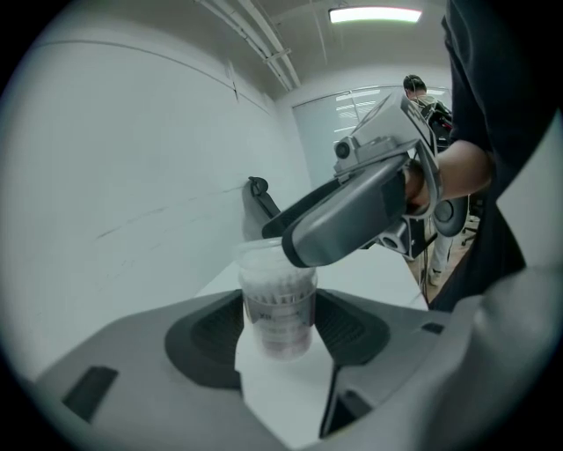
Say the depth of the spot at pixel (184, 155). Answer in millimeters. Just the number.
589
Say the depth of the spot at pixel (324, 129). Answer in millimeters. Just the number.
2082
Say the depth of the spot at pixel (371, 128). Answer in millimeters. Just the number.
88
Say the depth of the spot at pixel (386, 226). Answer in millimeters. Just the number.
58
